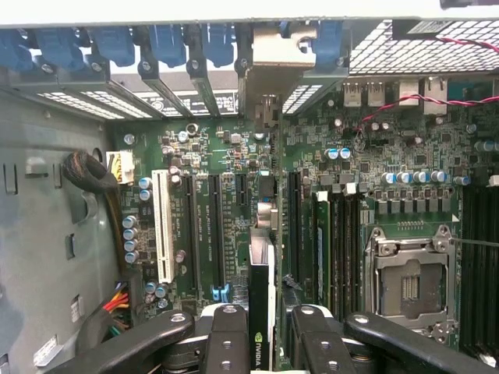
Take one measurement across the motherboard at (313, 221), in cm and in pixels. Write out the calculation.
Real size ≈ 27.2 cm
Edges: (124, 229), (462, 216)
Size in the image = √((462 - 124)² + (229 - 216)²) = 338 px
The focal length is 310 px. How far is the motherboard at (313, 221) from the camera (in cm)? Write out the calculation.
Depth = focal length × real size / size in the image = 310 × 27.2 / 338 = 24.9 cm
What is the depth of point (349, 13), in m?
0.088
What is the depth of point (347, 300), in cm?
24.8
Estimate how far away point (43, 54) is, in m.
0.116
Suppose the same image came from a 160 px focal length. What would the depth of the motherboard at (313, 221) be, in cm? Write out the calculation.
Depth = focal length × real size / size in the image = 160 × 27.2 / 338 = 12.9 cm
